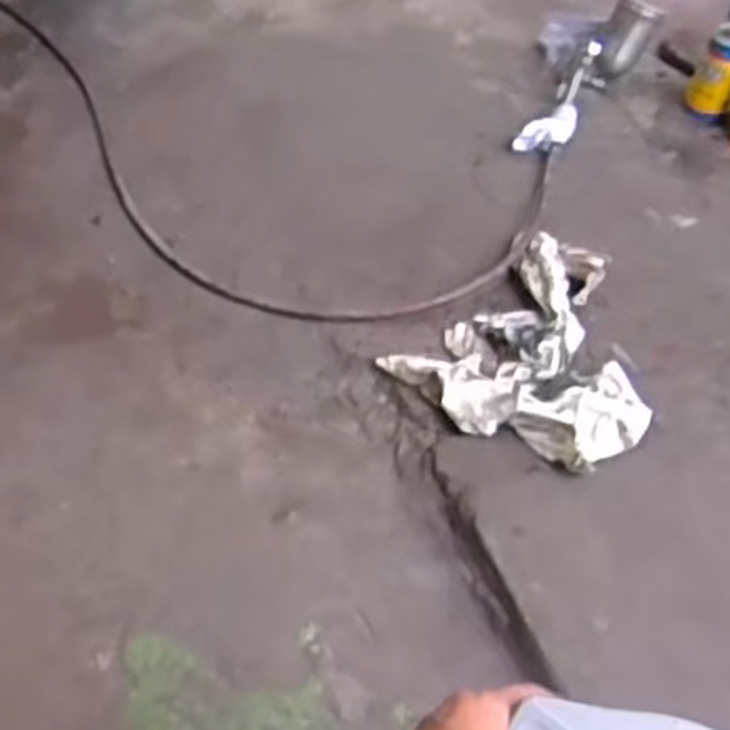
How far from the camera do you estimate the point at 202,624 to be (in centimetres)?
99.8

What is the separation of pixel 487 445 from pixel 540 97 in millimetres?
732

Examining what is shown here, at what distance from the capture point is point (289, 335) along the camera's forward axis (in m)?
1.304

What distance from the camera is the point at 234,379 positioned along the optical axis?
1.252 meters

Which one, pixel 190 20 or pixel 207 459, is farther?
pixel 190 20

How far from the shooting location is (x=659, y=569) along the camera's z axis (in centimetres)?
105.6

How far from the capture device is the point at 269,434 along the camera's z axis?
118.8cm

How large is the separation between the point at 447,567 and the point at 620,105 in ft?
2.916

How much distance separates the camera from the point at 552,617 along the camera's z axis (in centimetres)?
101.5

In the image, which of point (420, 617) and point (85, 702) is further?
point (420, 617)

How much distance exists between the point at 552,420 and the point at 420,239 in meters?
0.406

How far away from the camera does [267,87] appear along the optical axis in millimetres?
1656

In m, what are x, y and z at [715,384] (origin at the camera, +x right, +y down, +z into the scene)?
(0.415, 0.025, 1.261)

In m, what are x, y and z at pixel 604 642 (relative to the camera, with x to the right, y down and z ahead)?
(0.232, 0.275, 1.008)

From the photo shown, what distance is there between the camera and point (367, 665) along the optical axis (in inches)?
38.94

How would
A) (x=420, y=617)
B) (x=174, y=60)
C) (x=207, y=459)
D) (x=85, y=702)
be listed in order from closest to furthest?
1. (x=85, y=702)
2. (x=420, y=617)
3. (x=207, y=459)
4. (x=174, y=60)

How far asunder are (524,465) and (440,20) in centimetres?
102.8

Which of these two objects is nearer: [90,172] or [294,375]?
[294,375]

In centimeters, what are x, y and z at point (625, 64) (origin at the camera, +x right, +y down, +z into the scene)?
(39.6, -46.6, 162.4)

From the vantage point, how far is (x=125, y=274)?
1.365 meters

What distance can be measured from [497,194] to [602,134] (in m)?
0.209

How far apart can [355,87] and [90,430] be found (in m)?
0.803

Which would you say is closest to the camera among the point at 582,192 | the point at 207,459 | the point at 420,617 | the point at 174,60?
the point at 420,617
